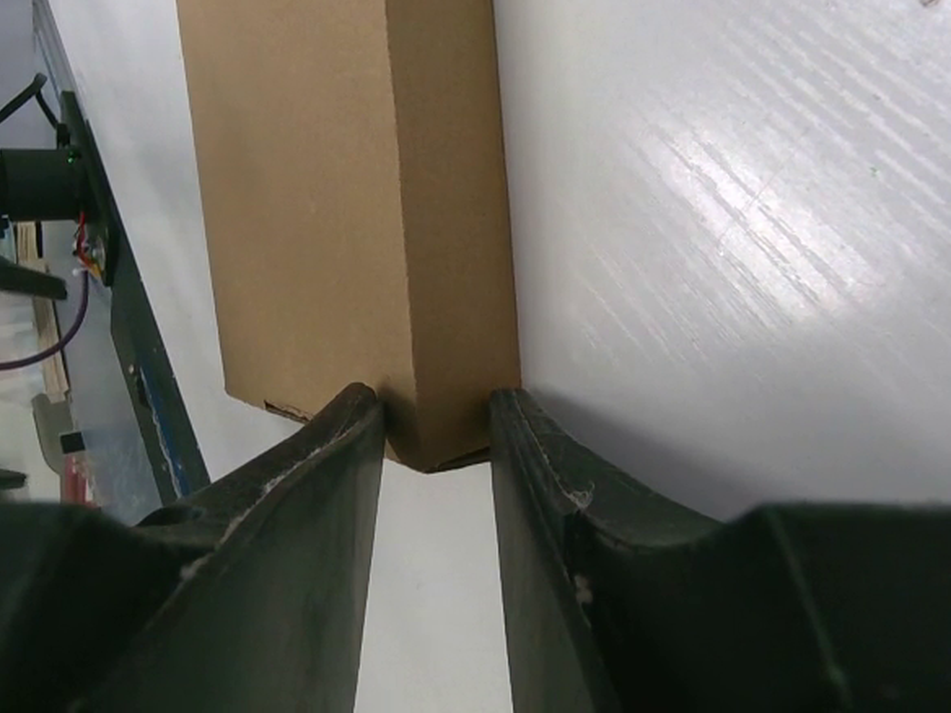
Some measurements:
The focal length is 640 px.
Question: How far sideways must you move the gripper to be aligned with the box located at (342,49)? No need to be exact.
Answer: The left-right offset of the box located at (342,49) with respect to the end effector is 2 centimetres to the left.

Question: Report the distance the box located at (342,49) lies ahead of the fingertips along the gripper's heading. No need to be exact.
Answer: Measured along the approach axis, the fingertips are short of the box located at (342,49) by 6 centimetres.

